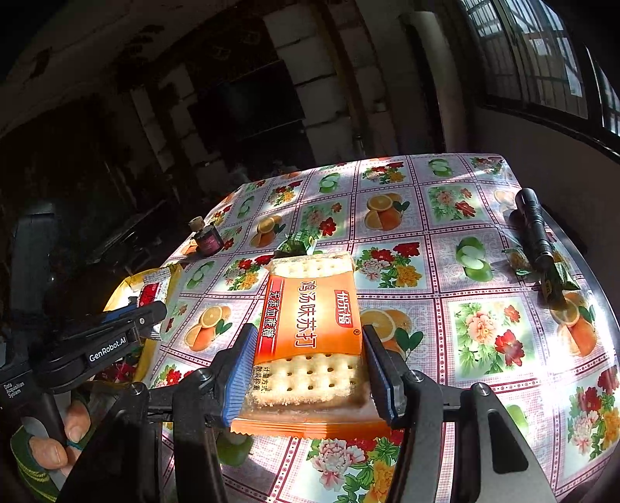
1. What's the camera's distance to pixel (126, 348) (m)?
Approximately 0.113 m.
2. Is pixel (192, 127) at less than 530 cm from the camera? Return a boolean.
True
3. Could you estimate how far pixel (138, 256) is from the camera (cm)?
Approximately 172.0 cm.
